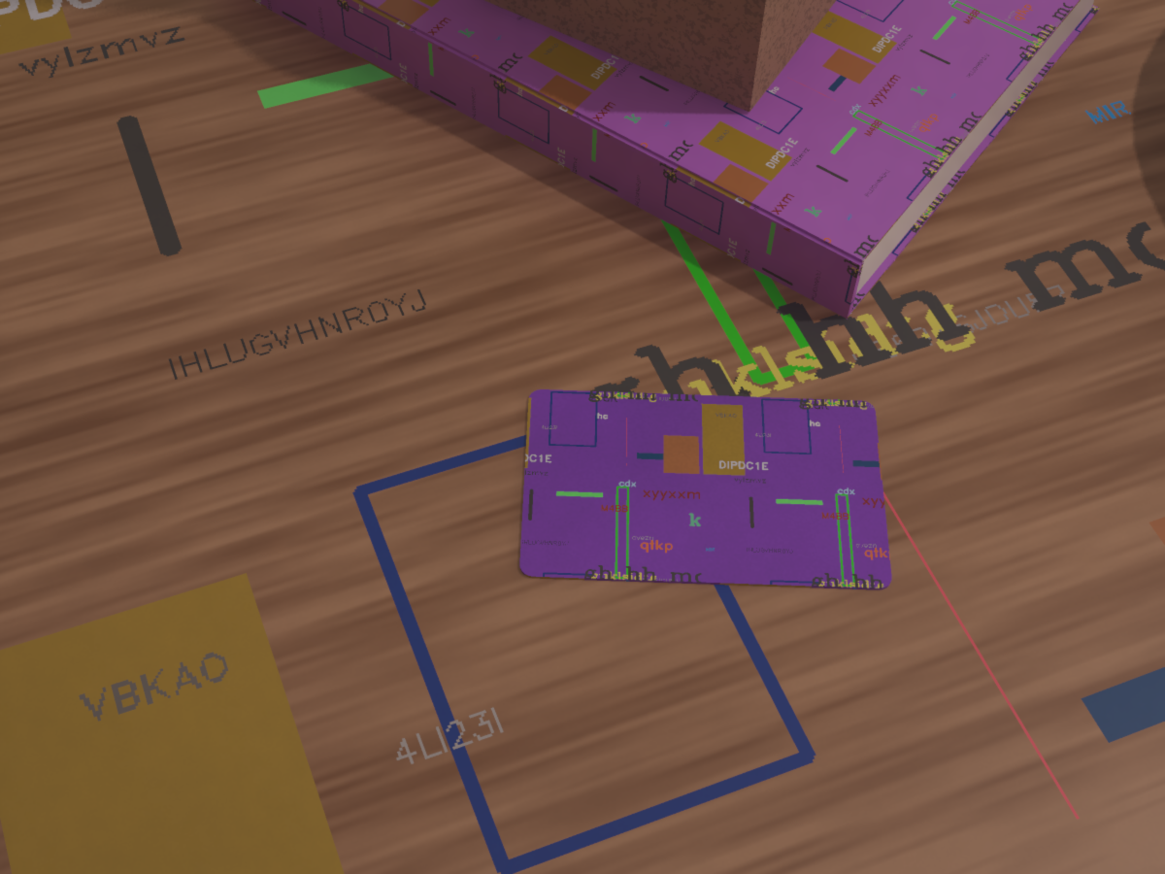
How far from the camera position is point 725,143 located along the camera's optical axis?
436 millimetres

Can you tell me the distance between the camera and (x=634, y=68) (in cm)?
45.2

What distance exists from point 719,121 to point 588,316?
2.51 inches

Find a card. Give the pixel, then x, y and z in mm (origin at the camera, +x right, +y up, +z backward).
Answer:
[704,490], at (29, -13, -397)

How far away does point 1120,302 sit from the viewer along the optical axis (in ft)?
1.431

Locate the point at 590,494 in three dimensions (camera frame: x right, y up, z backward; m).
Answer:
(0.002, -0.014, -0.395)

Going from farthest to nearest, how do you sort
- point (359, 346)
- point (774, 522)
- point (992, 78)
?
1. point (992, 78)
2. point (359, 346)
3. point (774, 522)

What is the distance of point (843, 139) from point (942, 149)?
0.026m

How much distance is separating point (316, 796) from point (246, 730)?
2.2cm

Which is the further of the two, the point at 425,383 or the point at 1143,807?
the point at 425,383

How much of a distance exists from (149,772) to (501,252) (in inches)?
6.49

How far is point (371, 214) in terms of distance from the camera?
447mm

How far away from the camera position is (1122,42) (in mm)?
496

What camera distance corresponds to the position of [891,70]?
454 millimetres

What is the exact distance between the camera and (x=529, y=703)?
364mm

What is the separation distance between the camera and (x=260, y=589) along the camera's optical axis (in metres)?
0.379

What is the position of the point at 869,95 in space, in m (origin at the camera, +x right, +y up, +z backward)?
(0.077, 0.092, -0.448)

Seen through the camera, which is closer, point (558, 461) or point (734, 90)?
point (558, 461)
